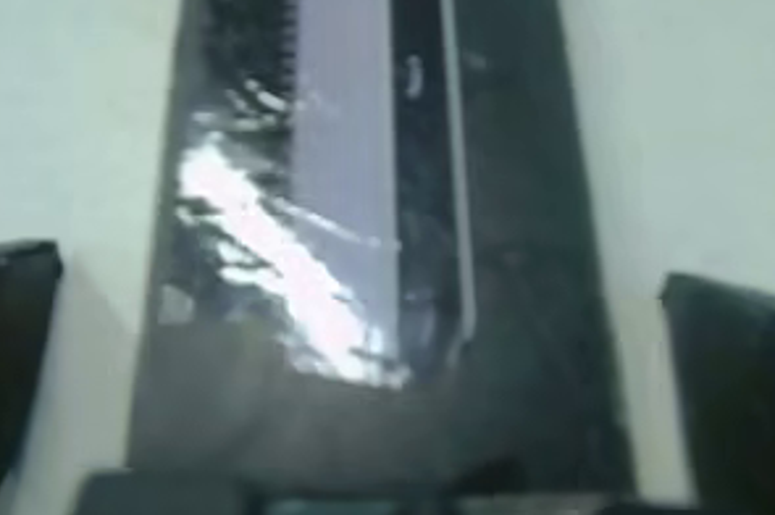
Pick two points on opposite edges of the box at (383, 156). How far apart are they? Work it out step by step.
Physical size ≈ 5.4 cm
Edges: (165, 146), (583, 167)
Size in the image = √((583 - 165)² + (167 - 146)²) = 419 px
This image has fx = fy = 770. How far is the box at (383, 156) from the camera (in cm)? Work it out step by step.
Distance from the camera = focal length · physical size / size in the image = 770 · 5.4 / 419 = 9.9 cm
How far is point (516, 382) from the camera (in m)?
0.09
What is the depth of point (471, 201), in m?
0.10
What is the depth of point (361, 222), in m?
0.10
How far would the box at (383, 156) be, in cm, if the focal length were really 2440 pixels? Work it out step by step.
Distance from the camera = focal length · physical size / size in the image = 2440 · 5.4 / 419 = 31.4 cm
